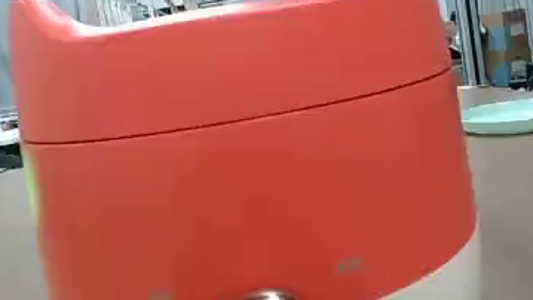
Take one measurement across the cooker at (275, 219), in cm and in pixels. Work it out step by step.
Actual size ≈ 15.3 cm
Edges: (42, 256), (473, 189)
Size in pixels = √((473 − 42)² + (256 − 189)²) = 436 px
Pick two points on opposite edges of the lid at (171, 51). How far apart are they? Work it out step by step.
Actual size ≈ 14.2 cm
Edges: (13, 77), (437, 9)
Size in pixels = √((437 − 13)² + (77 − 9)²) = 429 px
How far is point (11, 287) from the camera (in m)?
0.493
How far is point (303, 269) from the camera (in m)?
0.168
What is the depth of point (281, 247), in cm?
16.6
